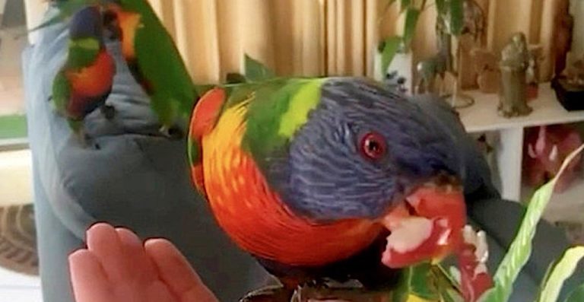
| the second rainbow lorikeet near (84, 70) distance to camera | 1.9 meters |
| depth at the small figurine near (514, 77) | 3.3 meters |
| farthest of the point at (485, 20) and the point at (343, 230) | the point at (485, 20) |
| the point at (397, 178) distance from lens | 1.2 meters |
